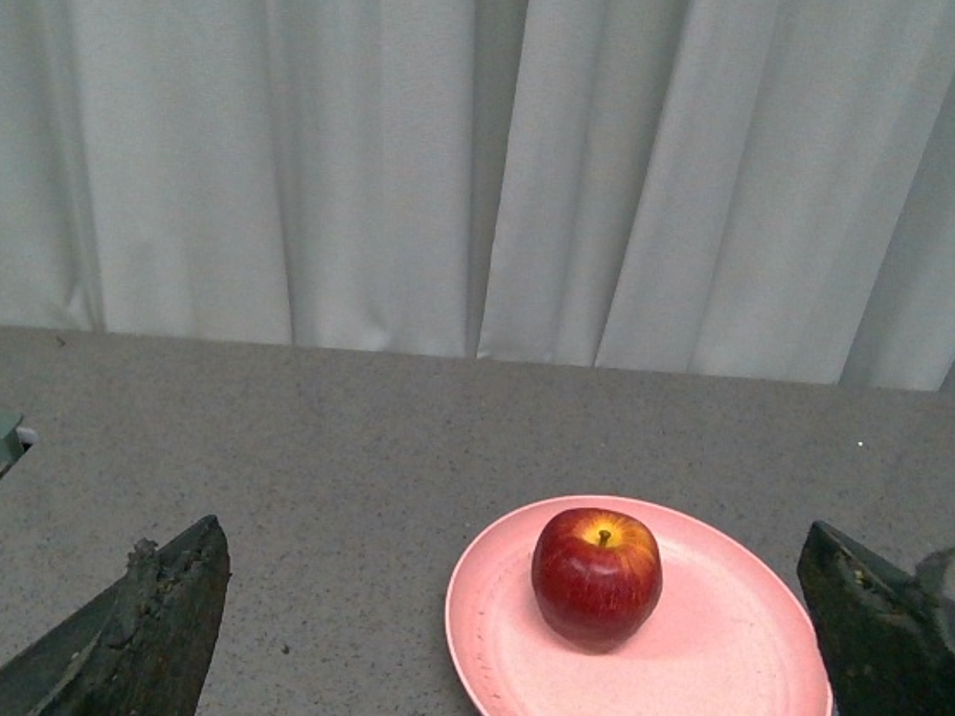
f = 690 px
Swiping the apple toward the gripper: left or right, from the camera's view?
left
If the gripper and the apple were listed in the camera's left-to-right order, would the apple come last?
yes
